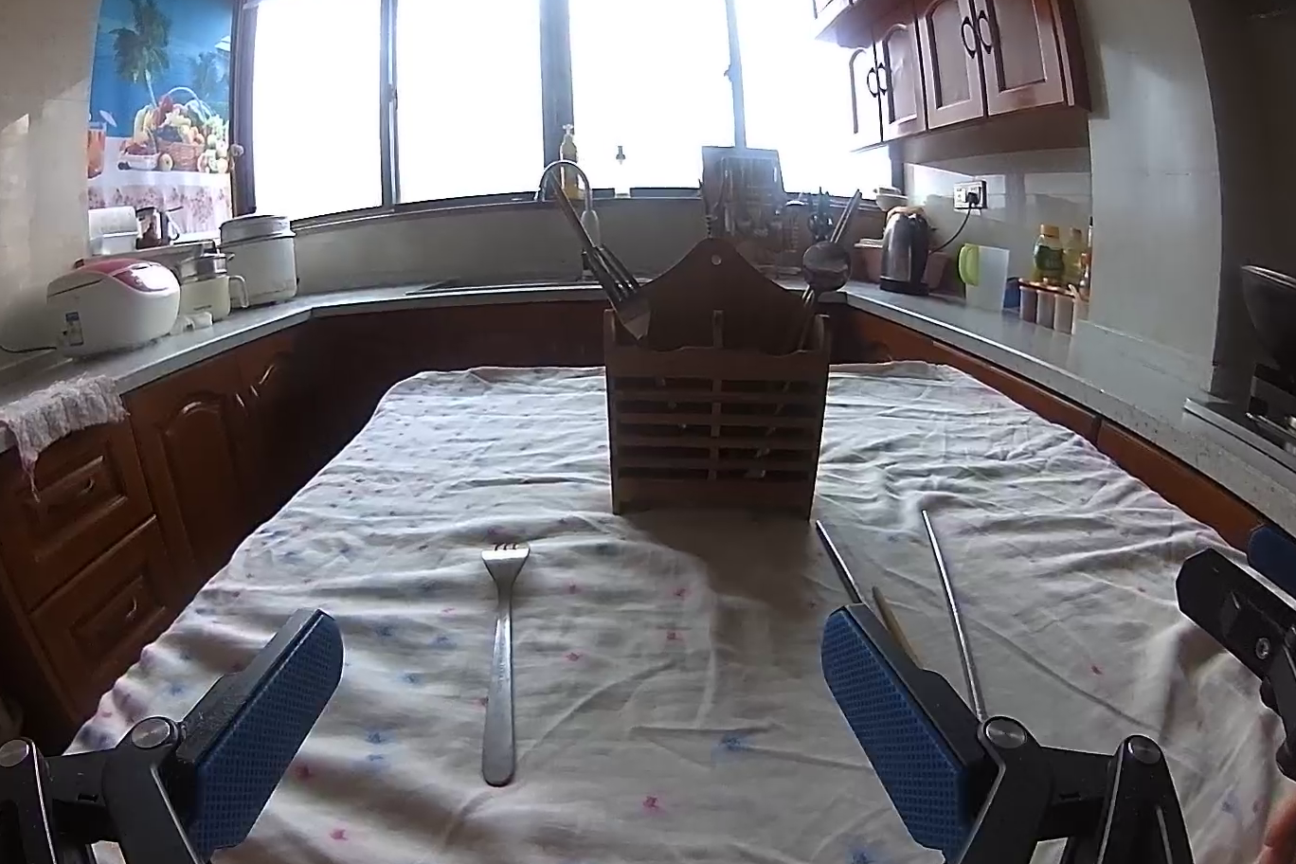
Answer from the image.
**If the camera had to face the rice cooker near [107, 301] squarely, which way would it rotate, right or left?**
left

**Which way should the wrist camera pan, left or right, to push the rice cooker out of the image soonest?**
right

